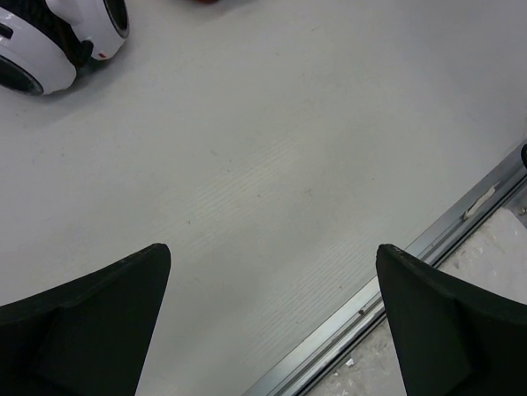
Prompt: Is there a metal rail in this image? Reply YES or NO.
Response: YES.

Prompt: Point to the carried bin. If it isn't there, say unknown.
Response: unknown

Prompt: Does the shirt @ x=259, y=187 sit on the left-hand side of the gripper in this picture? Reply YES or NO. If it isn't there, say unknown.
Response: unknown

